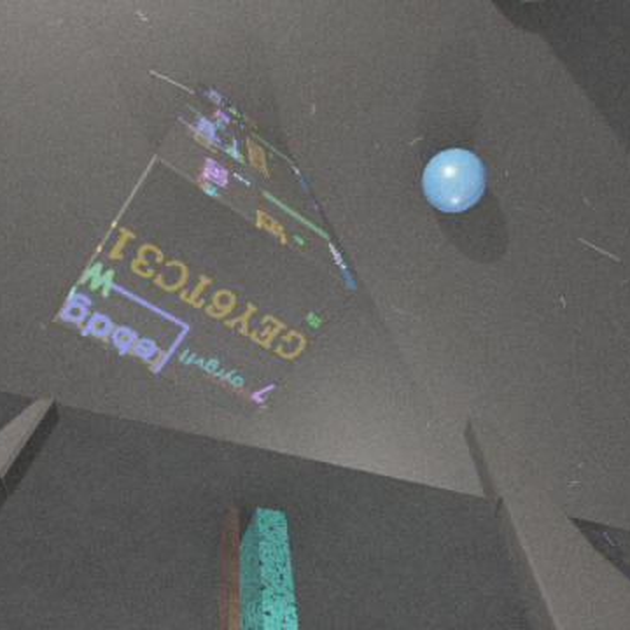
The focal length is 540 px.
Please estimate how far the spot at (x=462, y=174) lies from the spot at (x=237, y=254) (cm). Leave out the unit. 25
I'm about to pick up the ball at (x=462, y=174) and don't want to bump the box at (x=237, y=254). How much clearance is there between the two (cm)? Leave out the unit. 10
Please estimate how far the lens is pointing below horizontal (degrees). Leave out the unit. 61
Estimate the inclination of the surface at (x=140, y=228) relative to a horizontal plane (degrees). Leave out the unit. 0
